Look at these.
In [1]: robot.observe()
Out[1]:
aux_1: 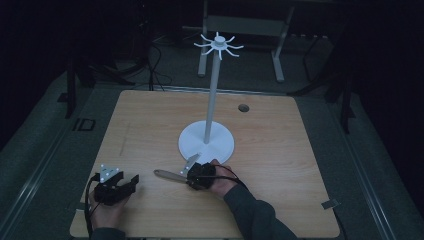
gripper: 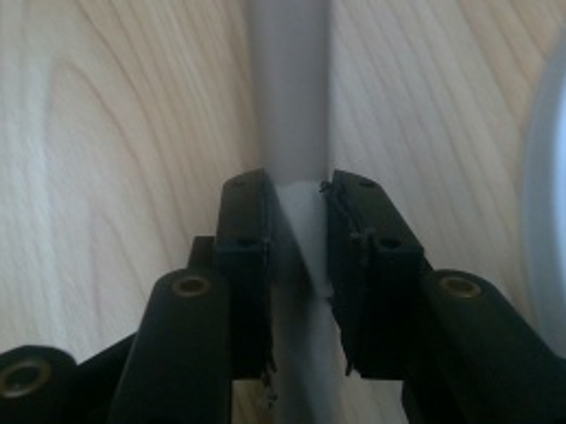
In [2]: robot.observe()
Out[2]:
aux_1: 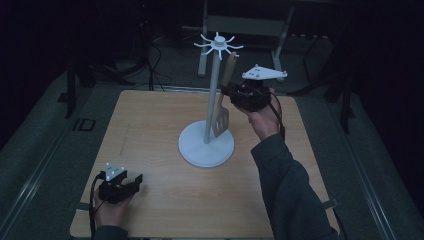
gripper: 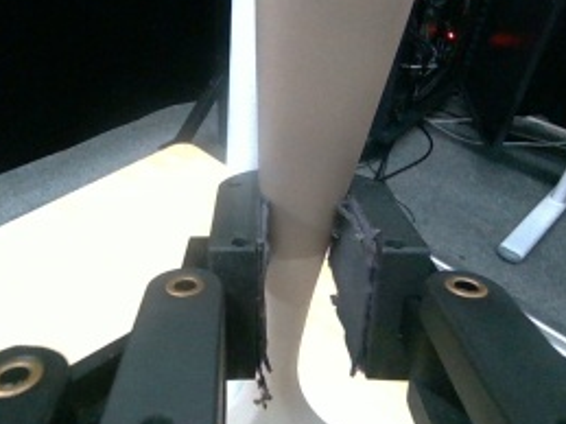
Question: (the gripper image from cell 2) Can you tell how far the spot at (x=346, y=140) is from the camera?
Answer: 8.0 cm

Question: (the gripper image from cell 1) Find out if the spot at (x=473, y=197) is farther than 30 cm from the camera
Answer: nope

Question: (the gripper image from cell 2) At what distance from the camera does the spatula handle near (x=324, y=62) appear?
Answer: 6.9 cm

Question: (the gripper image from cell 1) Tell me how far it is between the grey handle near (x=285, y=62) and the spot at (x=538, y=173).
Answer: 7.1 cm

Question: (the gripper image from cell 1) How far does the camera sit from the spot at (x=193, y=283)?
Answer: 7.4 cm

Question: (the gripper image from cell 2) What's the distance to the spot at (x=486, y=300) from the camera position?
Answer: 7.0 cm

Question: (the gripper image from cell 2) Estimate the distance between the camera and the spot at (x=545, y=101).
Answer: 197.0 cm

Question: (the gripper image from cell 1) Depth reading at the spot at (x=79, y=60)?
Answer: 11.5 cm

